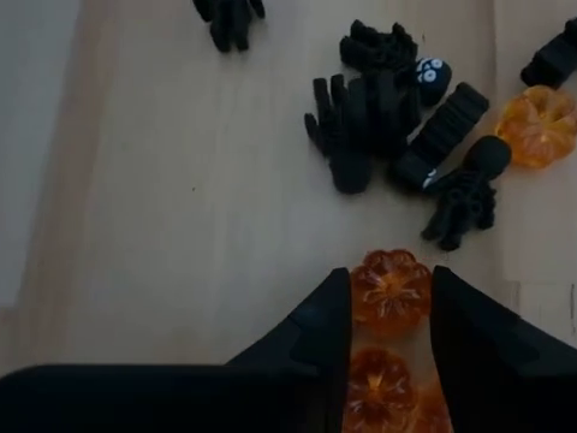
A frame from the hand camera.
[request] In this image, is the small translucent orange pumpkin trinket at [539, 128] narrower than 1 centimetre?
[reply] no
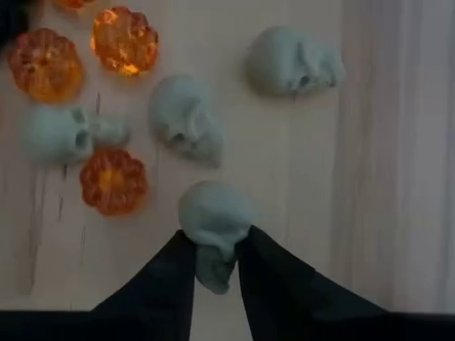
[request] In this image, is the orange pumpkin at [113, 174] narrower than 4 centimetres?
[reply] yes
